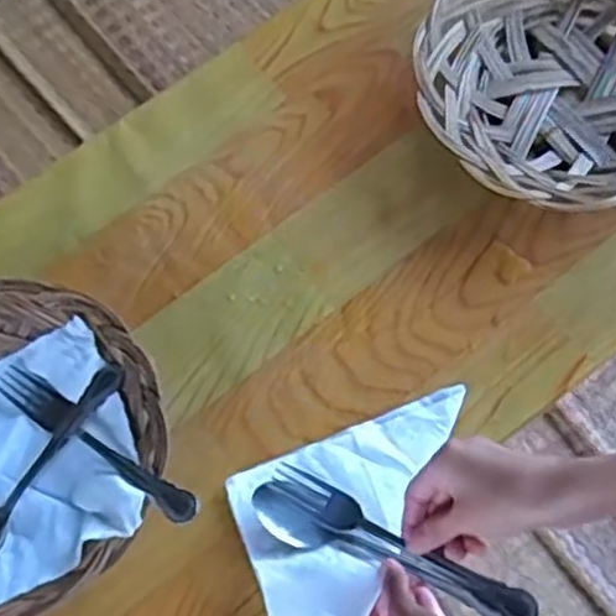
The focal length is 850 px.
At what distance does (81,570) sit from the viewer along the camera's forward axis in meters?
0.54

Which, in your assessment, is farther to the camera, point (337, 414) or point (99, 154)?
point (99, 154)

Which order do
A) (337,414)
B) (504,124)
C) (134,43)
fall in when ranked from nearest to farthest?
(337,414) → (504,124) → (134,43)

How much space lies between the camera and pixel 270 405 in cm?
60.6

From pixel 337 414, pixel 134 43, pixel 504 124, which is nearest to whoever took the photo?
pixel 337 414

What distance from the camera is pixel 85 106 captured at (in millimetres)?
1107

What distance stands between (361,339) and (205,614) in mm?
219

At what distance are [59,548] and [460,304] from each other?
32.6 cm

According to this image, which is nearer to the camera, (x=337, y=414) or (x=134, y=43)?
(x=337, y=414)

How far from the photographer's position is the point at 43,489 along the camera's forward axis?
23.22 inches

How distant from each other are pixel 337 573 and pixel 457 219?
0.28m

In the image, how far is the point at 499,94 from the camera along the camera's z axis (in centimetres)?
67.7

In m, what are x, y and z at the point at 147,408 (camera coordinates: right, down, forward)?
(-0.107, 0.070, 0.581)

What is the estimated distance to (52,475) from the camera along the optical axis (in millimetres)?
593

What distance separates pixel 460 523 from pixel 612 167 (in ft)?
1.02

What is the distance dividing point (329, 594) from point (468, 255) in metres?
0.27

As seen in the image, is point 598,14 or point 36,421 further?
point 598,14

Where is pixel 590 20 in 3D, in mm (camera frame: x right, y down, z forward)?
(227, -227, 694)

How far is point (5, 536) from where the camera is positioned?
57.6 centimetres

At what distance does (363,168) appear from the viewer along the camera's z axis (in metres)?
0.67

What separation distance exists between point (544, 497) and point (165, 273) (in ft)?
1.13

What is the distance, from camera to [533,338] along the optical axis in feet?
1.98

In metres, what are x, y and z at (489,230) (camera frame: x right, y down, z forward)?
(0.136, -0.056, 0.638)
